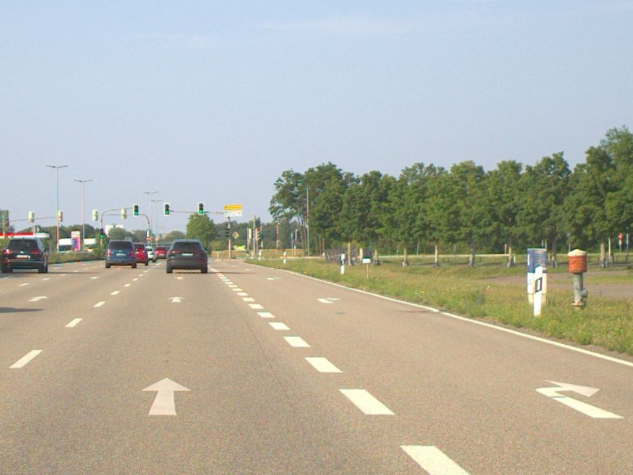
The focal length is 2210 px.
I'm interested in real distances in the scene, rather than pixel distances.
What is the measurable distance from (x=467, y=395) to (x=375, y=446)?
17.5ft

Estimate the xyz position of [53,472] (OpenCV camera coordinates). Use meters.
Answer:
(-1.69, 1.50, 14.12)

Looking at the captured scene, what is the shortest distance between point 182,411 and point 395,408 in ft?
6.26

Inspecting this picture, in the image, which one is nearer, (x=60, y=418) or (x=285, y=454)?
(x=285, y=454)

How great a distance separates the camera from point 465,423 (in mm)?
18040

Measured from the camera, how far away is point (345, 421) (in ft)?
59.6

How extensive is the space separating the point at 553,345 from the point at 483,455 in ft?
50.4

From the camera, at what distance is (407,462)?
15.0 m

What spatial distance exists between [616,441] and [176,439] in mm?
3312

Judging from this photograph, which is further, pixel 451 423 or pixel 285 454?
pixel 451 423

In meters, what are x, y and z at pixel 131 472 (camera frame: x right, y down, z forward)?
(-1.19, 1.50, 14.12)

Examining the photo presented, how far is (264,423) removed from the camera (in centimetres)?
1779

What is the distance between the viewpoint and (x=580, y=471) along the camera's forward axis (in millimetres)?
14564

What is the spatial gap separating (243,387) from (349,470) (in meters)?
7.65

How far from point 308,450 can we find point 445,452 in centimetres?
97

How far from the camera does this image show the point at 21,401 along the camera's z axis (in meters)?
19.8

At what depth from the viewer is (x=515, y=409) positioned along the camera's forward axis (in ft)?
64.0

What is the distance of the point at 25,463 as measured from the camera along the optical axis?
14630 mm

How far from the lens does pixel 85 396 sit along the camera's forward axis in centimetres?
2056

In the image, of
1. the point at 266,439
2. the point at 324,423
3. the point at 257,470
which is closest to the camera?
the point at 257,470

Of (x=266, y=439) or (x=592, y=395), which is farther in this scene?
(x=592, y=395)

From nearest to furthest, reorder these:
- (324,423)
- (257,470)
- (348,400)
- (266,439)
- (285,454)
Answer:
(257,470)
(285,454)
(266,439)
(324,423)
(348,400)

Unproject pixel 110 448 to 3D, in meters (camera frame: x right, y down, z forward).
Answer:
(-1.47, 1.49, 15.67)
